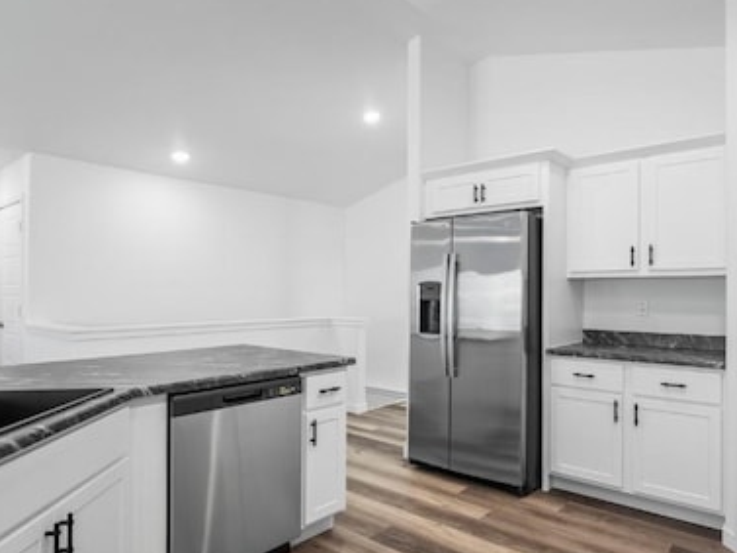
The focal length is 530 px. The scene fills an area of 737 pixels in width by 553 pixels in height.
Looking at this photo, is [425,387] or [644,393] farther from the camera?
[425,387]

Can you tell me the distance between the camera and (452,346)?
352 cm

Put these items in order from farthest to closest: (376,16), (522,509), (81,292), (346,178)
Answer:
(346,178)
(81,292)
(376,16)
(522,509)

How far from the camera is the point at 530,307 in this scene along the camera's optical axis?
3.25 m

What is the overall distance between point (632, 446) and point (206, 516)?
7.38 ft

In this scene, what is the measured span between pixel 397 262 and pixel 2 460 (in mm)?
5262

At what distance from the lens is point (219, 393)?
2271 millimetres

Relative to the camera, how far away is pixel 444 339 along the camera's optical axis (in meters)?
3.55

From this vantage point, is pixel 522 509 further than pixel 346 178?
No

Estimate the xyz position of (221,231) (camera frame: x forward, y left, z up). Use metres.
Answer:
(6.42, 1.66, 0.53)

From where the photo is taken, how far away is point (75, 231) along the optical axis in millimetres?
5308

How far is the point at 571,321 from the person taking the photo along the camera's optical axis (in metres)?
3.54

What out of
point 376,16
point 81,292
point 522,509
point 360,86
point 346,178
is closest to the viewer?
point 522,509

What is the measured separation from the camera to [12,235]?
551cm

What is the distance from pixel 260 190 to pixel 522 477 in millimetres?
4721

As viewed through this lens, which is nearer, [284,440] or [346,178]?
[284,440]

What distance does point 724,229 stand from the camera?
2.76m

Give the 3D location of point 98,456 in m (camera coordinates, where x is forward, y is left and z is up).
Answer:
(1.84, 0.85, -0.58)

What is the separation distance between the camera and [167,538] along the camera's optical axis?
2.14m

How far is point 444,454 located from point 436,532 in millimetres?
822

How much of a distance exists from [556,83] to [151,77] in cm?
301

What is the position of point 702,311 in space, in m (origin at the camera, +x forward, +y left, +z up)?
(3.14, -2.11, -0.22)

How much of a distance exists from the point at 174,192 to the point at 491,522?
4.74m
